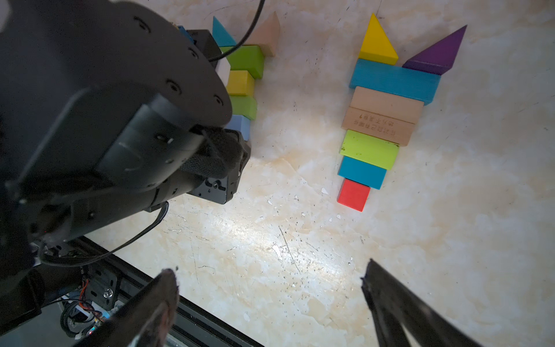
Compare the spot at pixel (264, 323) with the spot at pixel (155, 203): which one is closer to the camera? Tell me briefly.
Answer:
the spot at pixel (155, 203)
What's the distance from my viewpoint to the spot at pixel (153, 116)? Tell me briefly.
Answer:
7.6cm or so.
How far would I have to move to get from the spot at pixel (487, 109) to the spot at pixel (324, 249) in a straight line? Tell me briefly.
Answer:
Somewhere around 24.0cm.
Tell me how far into the scene the spot at pixel (324, 249) sits, measured from the camera. Tell me briefly.
Answer:
The depth is 26.3cm.
How far are the spot at pixel (501, 281) and the spot at pixel (293, 159) from each other? Tell me briefly.
Answer:
approx 26.4cm
Taking depth into account, what's the distance between the spot at pixel (155, 203) and the spot at pixel (264, 323)? Tell me briefly.
Answer:
Roughly 24.6cm in a straight line.
i need the depth for the spot at pixel (487, 109)
Tell me briefly.
Answer:
Close to 21.6cm.
